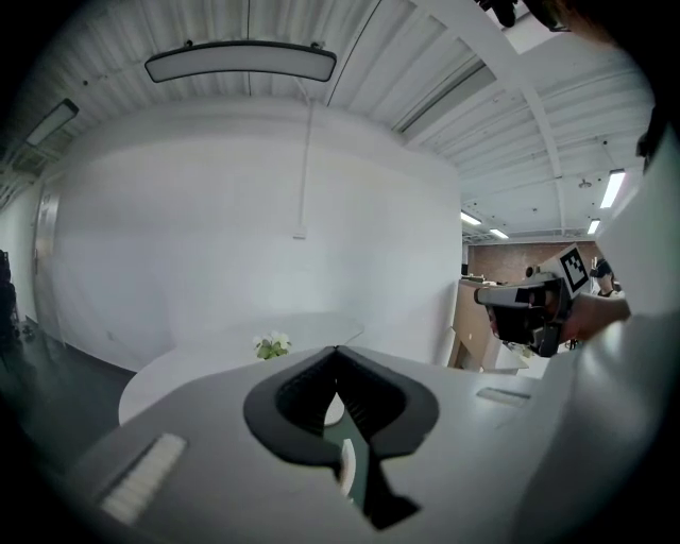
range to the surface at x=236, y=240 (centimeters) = 96
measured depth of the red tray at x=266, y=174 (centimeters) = No red tray visible.
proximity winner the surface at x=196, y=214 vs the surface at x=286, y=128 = surface at x=196, y=214
